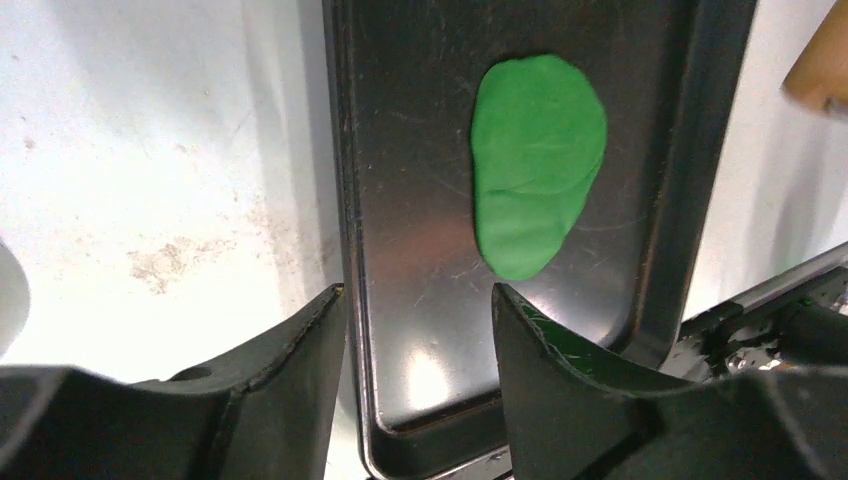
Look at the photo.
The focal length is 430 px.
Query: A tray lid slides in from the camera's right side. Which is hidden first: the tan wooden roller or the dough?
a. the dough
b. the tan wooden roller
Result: b
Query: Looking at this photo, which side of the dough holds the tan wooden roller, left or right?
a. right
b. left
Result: a
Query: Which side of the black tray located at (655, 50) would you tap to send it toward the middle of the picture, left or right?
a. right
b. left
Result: a
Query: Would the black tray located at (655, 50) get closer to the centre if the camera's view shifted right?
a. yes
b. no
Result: a
